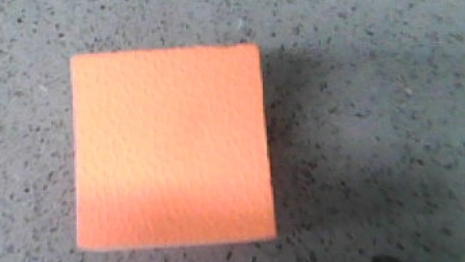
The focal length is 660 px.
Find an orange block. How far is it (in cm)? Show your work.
Pixel: (174, 170)
Opposite edges: (165, 48), (177, 245)
Span in pixels = √((177 - 165)² + (245 - 48)²) = 197 px
Real span ≈ 6.1 cm
Distance = focal length · real span / span in pixels = 660 · 6.1 / 197 = 20.4 cm
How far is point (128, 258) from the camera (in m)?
0.256
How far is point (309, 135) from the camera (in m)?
0.264
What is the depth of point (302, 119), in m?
0.265
